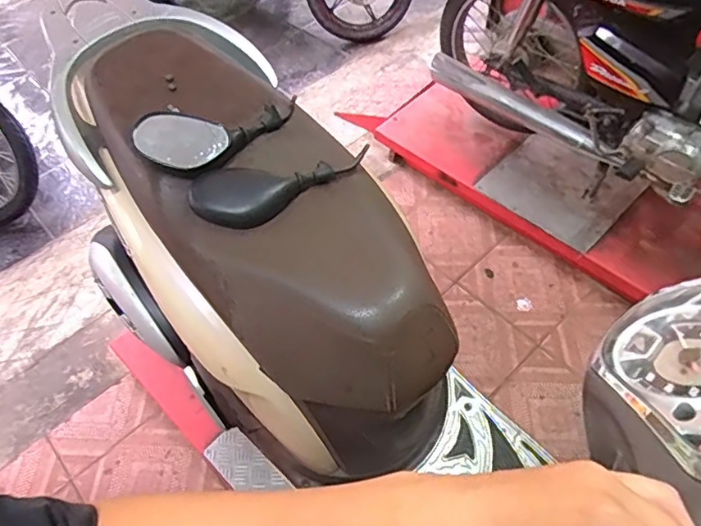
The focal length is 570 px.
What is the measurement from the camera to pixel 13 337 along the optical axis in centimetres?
167.7

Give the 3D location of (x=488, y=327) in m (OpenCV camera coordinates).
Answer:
(0.397, 0.184, 1.700)

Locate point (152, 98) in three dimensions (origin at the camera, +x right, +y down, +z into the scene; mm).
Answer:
(-323, -268, 888)

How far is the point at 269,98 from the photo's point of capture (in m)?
0.885

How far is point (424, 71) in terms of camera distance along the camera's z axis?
7.278 feet

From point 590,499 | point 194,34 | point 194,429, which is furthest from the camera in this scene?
point 194,429

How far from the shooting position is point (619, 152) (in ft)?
5.239

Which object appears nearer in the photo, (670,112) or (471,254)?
(670,112)

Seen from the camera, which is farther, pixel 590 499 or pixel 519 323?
pixel 519 323

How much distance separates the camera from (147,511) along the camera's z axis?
1.197ft

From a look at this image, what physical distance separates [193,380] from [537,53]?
54.74 inches

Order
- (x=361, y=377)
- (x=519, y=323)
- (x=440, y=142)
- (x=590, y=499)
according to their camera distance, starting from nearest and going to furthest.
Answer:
(x=590, y=499)
(x=361, y=377)
(x=519, y=323)
(x=440, y=142)

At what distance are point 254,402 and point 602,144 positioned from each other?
4.105ft

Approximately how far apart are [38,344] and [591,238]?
1.702 metres

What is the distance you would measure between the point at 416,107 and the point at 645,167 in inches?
32.22

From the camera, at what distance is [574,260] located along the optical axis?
1759 mm

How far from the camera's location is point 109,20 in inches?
38.47

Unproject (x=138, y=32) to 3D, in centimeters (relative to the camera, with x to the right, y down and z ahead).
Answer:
(-36.9, -40.0, 94.1)

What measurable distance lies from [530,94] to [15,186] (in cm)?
189.6

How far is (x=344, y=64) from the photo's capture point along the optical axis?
2530mm

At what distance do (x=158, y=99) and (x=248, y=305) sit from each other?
0.384 m

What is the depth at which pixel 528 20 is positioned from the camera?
153.3 cm

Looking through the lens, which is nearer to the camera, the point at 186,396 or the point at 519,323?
the point at 186,396
